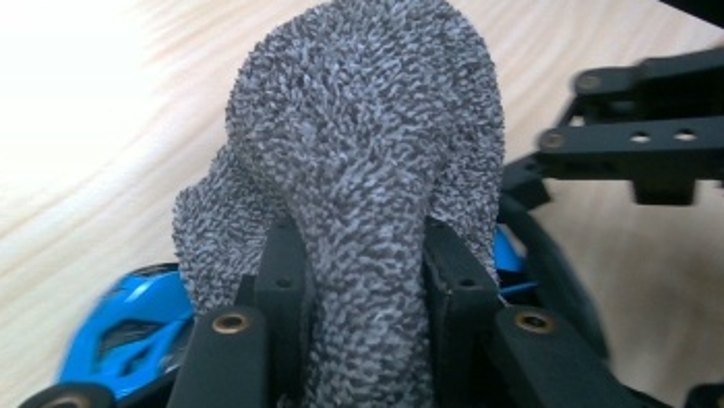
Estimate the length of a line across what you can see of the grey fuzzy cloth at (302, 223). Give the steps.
Real span ≈ 8.0 cm
Endpoints: (174, 223), (493, 223)
Span in the image = 493 - 174 = 319 px
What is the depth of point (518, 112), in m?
0.218
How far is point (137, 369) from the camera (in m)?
0.117
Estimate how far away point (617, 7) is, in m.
0.279
